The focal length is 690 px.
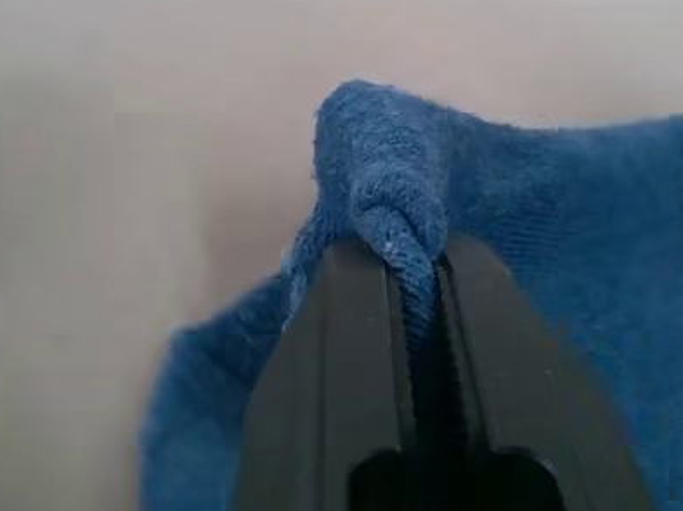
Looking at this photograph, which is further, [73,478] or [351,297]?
[73,478]

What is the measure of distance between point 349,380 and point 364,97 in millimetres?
57

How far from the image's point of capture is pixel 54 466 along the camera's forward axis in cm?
11.1

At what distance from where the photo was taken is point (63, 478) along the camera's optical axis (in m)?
0.109

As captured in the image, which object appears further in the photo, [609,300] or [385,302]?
[609,300]

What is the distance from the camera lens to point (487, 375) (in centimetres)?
6.6

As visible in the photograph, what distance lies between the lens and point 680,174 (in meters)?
0.150

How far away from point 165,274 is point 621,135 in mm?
101

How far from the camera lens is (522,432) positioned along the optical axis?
62mm

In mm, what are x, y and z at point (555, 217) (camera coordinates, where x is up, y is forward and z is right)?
(7, 130, 40)

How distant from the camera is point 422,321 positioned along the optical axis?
77 mm

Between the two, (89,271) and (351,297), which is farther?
(89,271)

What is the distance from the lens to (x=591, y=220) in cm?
13.4

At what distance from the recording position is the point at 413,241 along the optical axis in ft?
0.266

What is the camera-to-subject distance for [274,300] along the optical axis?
0.127 m

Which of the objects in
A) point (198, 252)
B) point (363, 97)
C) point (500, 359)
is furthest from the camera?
point (198, 252)

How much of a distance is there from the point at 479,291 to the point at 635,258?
7.4 centimetres

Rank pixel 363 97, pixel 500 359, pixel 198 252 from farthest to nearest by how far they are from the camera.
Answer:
pixel 198 252
pixel 363 97
pixel 500 359

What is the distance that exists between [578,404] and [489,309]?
0.013 m

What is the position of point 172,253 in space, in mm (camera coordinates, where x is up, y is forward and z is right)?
(0, 142, -35)

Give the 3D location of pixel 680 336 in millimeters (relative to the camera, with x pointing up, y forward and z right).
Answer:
(-15, 126, 62)
